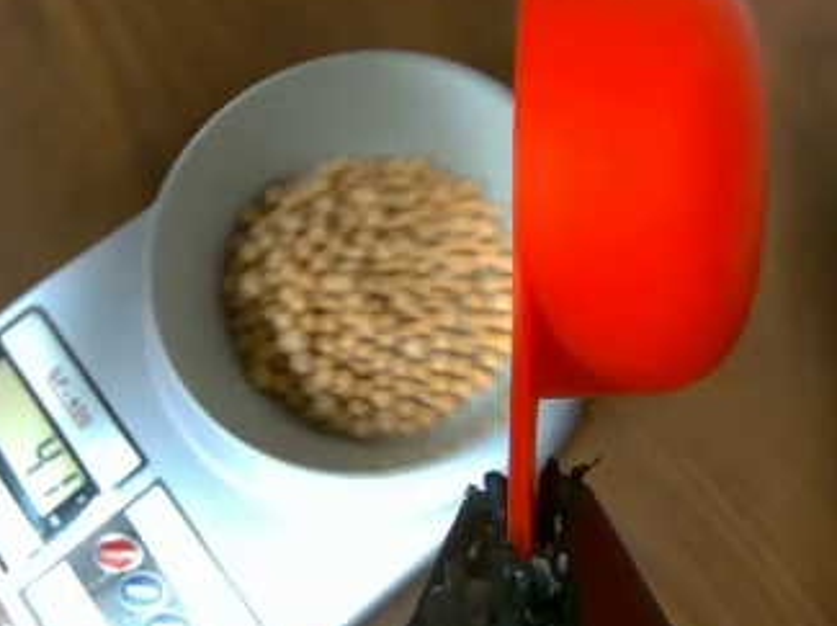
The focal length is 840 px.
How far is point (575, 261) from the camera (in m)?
0.094
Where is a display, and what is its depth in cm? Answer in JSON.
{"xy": [29, 441], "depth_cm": 27.0}
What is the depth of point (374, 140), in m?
0.266
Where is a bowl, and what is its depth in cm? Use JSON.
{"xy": [372, 99], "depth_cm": 25.0}
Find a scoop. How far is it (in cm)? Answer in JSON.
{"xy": [642, 161], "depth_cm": 9.3}
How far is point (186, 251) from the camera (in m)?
0.235
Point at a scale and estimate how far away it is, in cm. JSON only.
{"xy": [189, 534], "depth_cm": 26.2}
